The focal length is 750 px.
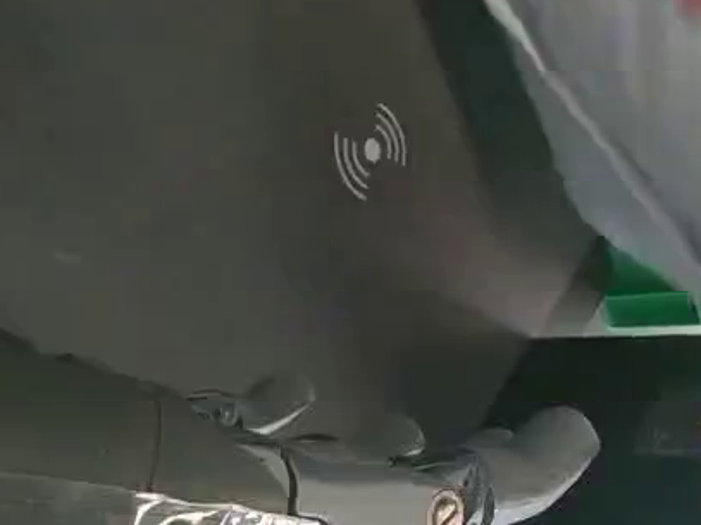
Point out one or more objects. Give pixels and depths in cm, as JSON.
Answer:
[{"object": "plate", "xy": [236, 183], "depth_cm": 30.5}]

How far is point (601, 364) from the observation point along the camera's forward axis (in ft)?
1.347

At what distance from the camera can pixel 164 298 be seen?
0.274 metres

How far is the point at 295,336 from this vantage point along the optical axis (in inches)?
12.59

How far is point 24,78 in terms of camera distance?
0.244 meters

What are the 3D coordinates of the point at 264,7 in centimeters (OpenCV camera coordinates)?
(-3.7, -11.1, 32.5)

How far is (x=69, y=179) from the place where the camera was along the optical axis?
0.252 metres

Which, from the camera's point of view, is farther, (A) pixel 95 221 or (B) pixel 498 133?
(B) pixel 498 133

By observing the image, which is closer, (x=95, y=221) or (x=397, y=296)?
(x=95, y=221)

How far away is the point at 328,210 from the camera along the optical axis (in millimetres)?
343

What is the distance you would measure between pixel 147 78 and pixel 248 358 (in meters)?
0.114

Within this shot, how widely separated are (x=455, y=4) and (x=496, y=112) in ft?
0.234

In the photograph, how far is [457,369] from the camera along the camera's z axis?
40.4 centimetres

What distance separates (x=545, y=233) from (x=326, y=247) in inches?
8.24

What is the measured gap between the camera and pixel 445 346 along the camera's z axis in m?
0.397

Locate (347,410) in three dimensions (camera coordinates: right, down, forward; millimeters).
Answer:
(-1, 67, 340)

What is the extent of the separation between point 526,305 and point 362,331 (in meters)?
0.154

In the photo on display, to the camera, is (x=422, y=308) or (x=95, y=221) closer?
(x=95, y=221)
